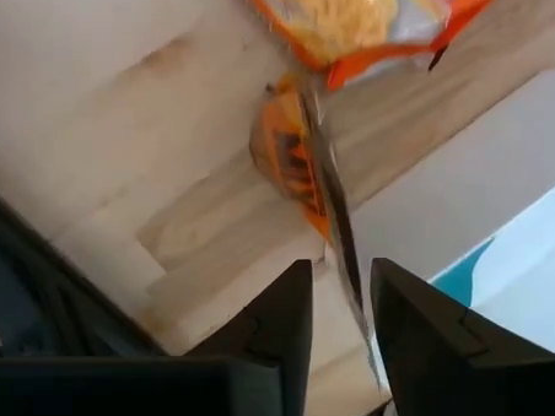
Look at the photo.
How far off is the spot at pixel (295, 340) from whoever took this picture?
It's 66 millimetres away.
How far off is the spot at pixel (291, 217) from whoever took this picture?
It's 216 millimetres away.
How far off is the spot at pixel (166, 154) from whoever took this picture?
It's 188 millimetres away.
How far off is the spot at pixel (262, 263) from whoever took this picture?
It's 223 millimetres away.
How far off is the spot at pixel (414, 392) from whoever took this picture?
It's 74 millimetres away.
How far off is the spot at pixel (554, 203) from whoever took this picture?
It's 246 millimetres away.
